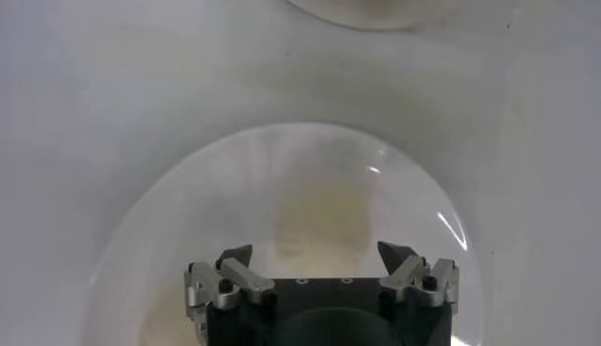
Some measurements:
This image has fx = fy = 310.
<question>Tell me which of pixel x=34, y=182 and pixel x=501, y=136 is more distant from the lens.</question>
<answer>Pixel x=501, y=136 is further.</answer>
<question>How far off is pixel x=94, y=130 from pixel x=538, y=43 (cm)? No need to be exact.</question>
<answer>Just about 42 cm.</answer>
<question>Could you estimate how far pixel x=530, y=215 is from the camera (cm)? No need to be exact.</question>
<answer>Its depth is about 31 cm.</answer>
